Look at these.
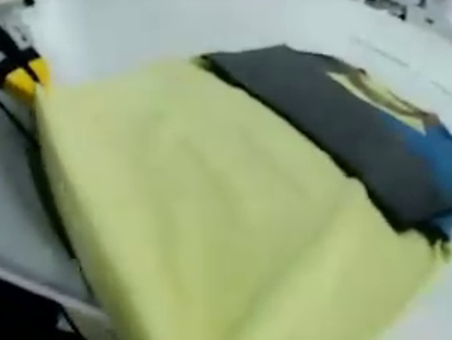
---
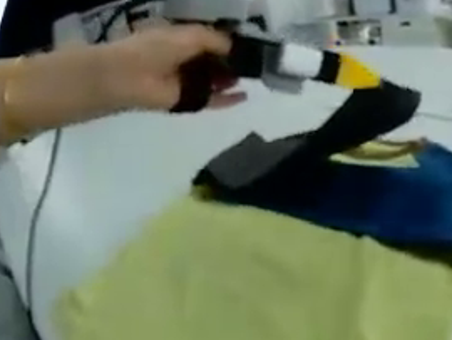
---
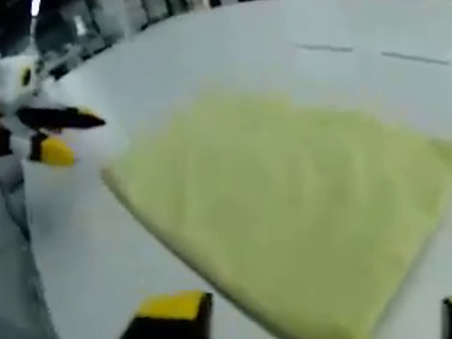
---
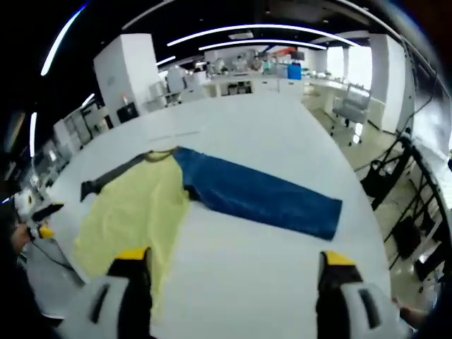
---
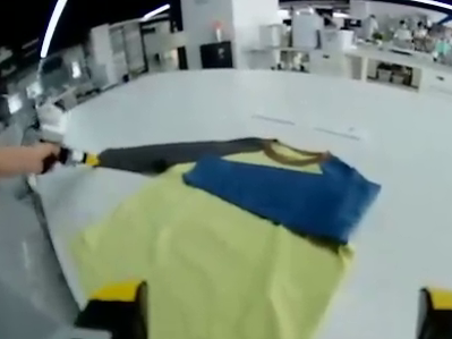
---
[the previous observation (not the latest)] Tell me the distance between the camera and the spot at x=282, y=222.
Close to 0.227 m.
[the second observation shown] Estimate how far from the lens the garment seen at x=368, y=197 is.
Estimated at 0.335 m.
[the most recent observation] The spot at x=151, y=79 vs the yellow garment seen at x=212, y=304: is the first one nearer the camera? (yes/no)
no
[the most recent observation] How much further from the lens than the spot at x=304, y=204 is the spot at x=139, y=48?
My estimate is 4.753 m.
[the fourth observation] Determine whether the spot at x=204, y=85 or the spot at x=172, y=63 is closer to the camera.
The spot at x=204, y=85 is the nearer one.
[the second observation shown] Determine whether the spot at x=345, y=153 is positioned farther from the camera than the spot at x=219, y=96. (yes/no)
yes
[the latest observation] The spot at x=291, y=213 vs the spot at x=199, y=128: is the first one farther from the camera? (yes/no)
no
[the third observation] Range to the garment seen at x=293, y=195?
About 0.250 m.
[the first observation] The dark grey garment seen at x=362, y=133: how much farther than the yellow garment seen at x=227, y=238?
Estimated 0.113 m.
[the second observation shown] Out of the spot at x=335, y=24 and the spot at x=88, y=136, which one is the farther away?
It would be the spot at x=335, y=24.
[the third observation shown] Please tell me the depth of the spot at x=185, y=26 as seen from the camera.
Around 1.236 m.
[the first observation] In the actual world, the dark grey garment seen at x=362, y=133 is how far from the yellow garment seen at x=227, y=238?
Roughly 0.190 m.
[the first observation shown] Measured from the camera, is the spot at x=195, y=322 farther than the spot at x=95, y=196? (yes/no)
no
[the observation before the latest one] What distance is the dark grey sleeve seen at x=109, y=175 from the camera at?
Looks like 0.419 m.
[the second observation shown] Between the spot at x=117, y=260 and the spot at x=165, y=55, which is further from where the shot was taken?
The farther one is the spot at x=117, y=260.
